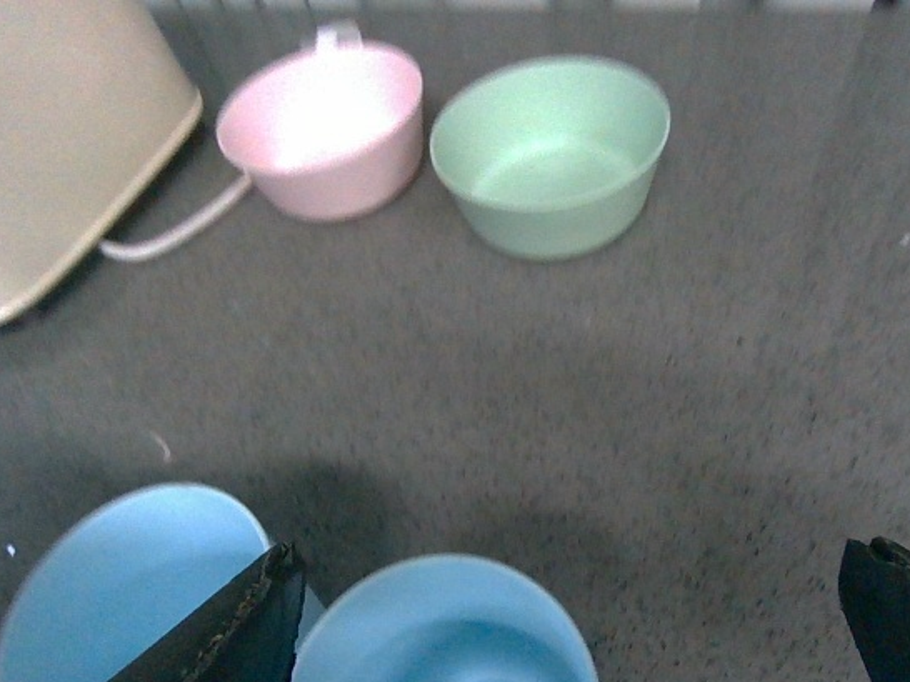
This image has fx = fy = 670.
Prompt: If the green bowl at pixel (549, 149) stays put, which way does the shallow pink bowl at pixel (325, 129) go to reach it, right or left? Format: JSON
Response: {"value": "right"}

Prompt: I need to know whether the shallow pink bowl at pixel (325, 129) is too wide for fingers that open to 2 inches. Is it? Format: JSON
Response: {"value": true}

